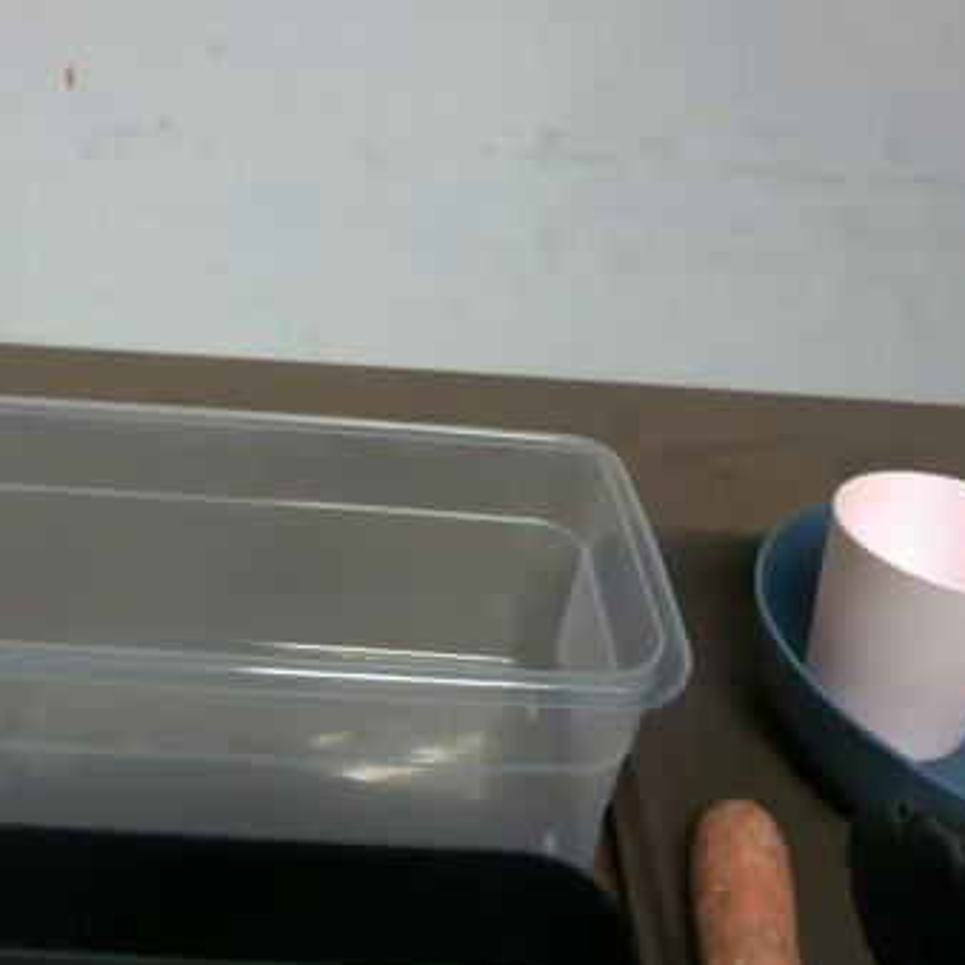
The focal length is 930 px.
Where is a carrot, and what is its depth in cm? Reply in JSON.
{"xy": [743, 909], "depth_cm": 24.7}
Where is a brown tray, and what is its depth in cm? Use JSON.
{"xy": [712, 746], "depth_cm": 33.3}
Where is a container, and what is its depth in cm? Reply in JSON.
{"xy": [104, 615], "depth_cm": 36.1}
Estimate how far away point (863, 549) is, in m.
0.293
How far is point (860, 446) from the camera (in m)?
0.556
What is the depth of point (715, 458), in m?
0.532
